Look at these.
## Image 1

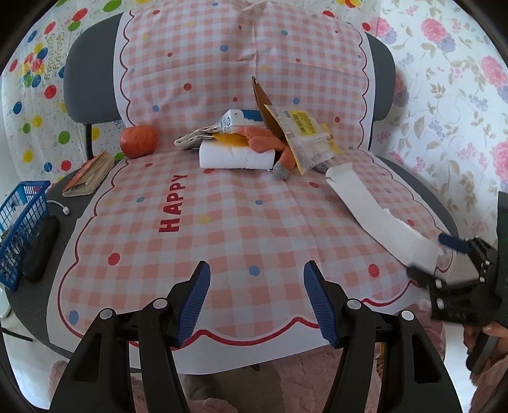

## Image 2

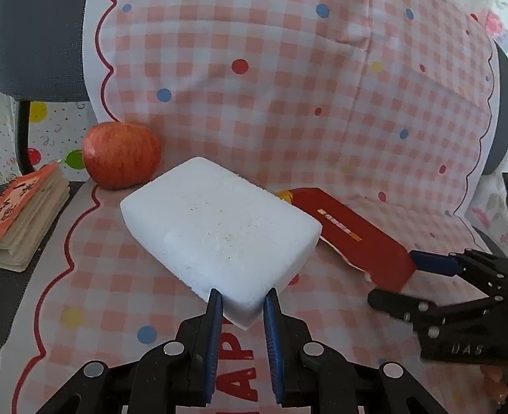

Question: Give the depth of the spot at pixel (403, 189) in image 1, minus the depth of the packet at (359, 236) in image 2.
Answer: 7.7 cm

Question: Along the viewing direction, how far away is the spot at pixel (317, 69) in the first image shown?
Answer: roughly 31.6 cm

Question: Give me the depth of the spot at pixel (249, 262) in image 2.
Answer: roughly 11.7 cm

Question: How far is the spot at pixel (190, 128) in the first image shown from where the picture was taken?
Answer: roughly 34.9 cm

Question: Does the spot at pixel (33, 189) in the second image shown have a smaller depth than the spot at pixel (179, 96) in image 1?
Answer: yes

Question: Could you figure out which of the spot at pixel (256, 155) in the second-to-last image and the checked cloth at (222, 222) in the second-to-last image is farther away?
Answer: the spot at pixel (256, 155) in the second-to-last image

